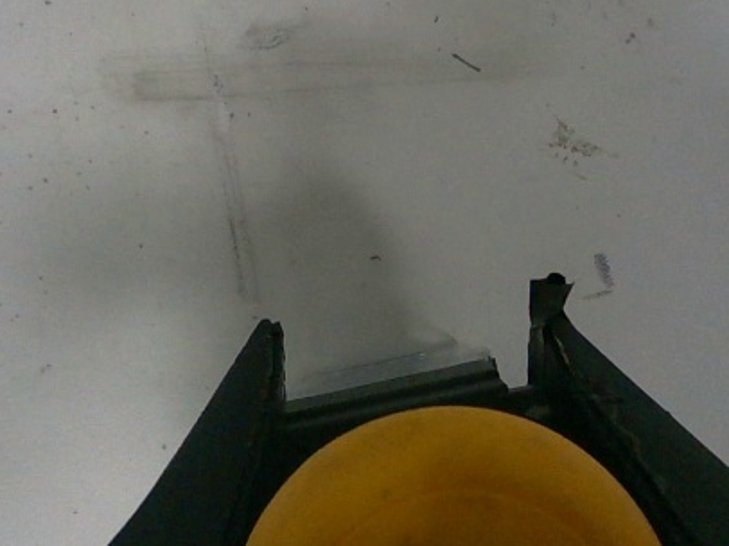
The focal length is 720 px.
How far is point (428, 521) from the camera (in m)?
0.058
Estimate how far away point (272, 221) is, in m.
0.139
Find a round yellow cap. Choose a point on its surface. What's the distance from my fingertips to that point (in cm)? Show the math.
Where the fingertips would meet: pixel (376, 329), depth ≈ 10.0 cm
Round yellow cap: pixel (455, 503), depth ≈ 5.9 cm
Ahead = object depth - fingertip depth = 5.9 - 10.0 = -4.1 cm
Right of the fingertips ≈ 0.3 cm
Down from the fingertips ≈ 0.5 cm
Total distance = sqrt(ahead^2 + right^2 + down^2) = sqrt((-4.1)^2 + 0.3^2 + 0.5^2) = 4.1 cm
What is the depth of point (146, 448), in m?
0.135
